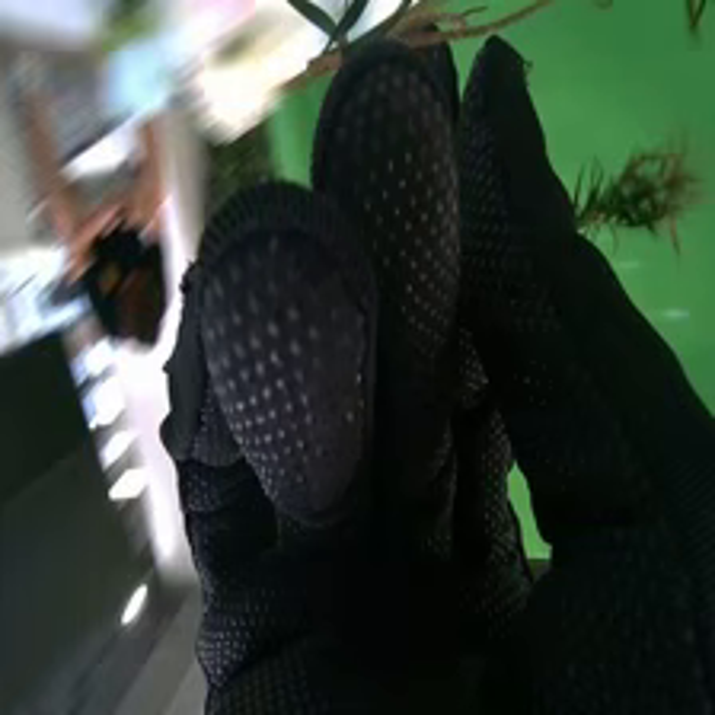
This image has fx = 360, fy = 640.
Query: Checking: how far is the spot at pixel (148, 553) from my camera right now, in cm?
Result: About 371.9 cm.
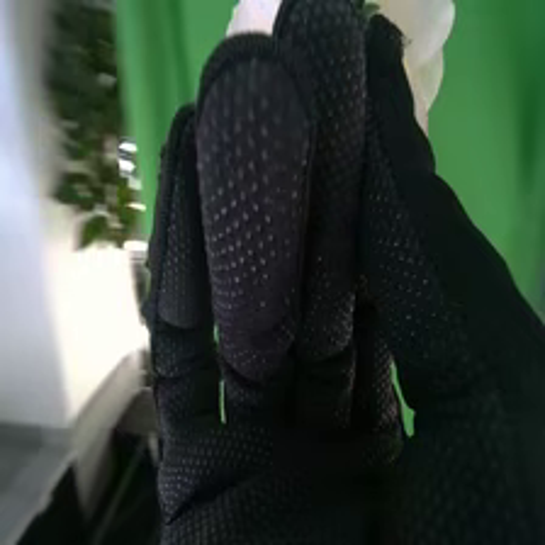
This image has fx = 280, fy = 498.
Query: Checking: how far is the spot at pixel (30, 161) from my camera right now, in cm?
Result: About 227.6 cm.
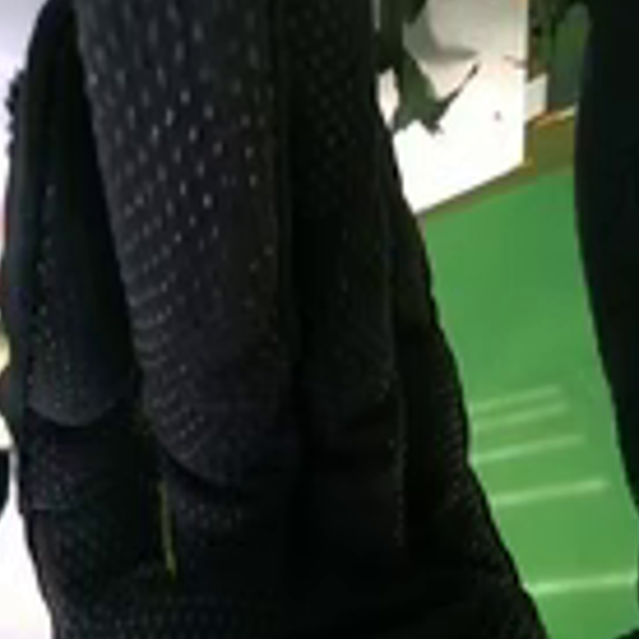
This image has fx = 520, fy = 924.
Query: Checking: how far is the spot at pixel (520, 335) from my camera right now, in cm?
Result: About 115.1 cm.
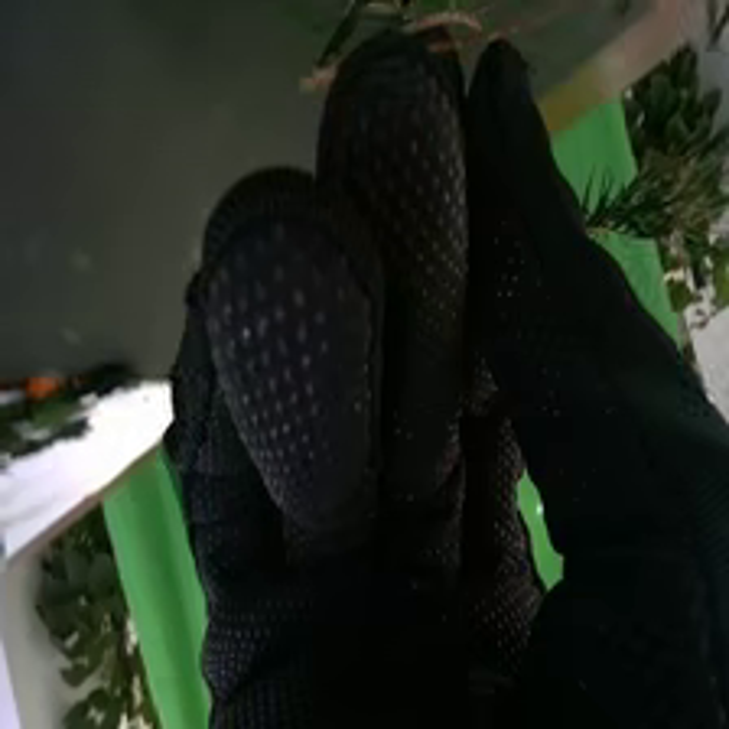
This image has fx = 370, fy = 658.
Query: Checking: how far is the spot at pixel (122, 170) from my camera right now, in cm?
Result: About 11.9 cm.
